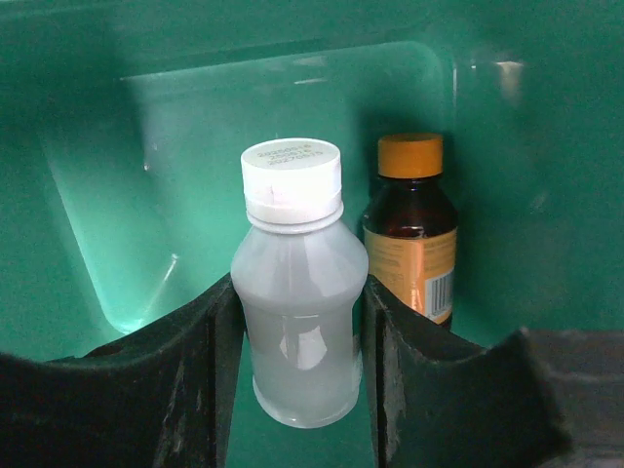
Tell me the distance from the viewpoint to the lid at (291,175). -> 9.9 cm
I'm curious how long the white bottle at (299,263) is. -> 9.9 cm
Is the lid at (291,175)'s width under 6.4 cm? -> yes
